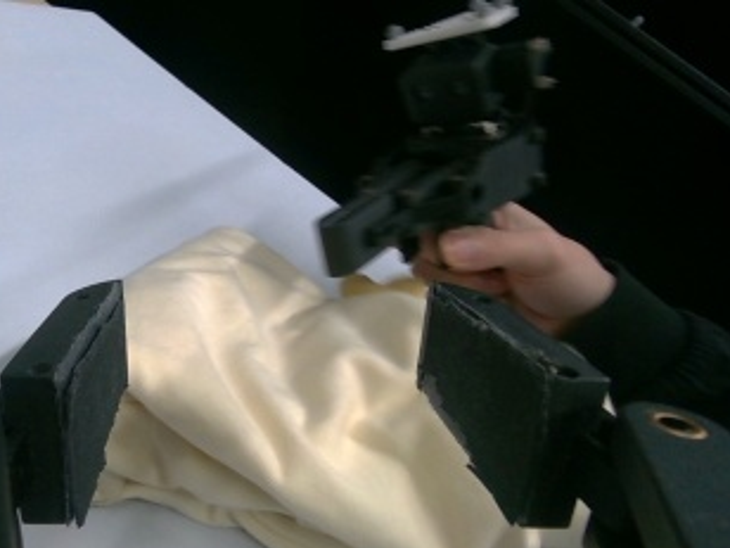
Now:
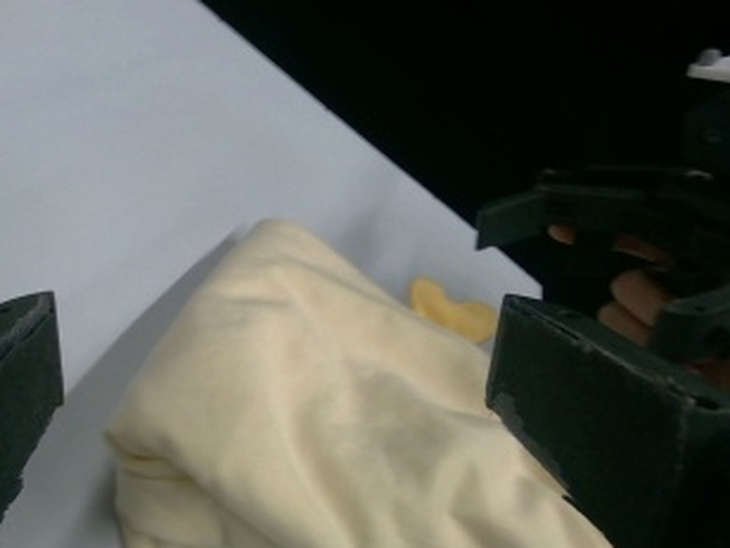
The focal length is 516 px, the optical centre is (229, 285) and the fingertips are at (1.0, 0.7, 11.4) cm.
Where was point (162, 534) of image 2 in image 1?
[114, 467]
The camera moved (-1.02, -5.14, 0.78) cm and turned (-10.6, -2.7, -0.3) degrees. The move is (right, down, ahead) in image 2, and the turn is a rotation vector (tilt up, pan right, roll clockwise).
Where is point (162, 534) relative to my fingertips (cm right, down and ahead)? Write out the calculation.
Match in image 1: (114, 467)
Lens distortion: small
Corrected for the turn = (114, 467) rotated by (10.6, 2.7, 0.3) degrees = (143, 363)
Disparity in y = 363 - 534 = -171 px
Pixels from centre = 363 - 285 = 78 px
Depth = (focal length · move down - pixels from centre · move ahead) / disparity = (516 · (-5.14) - 78 · 0.78) / (-171) = (-2652.24 - 60.84) / (-171) = -2713.08 / (-171) = 15.9 cm
Right of the camera = (x - centre x) · depth / focal length = (162 - 229) · 15.9 / 516 = -2.1 cm
Down from the camera = (y - centre y) · depth / focal length = (534 - 285) · 15.9 / 516 = 7.7 cm
Offset = (right, down, depth) - fingertips = (-2.1, 7.7, 15.9) - (1.0, 0.7, 11.4) = (-3.1, 7.0, 4.5) cm
If I closed now, would that point be between the fingertips? no
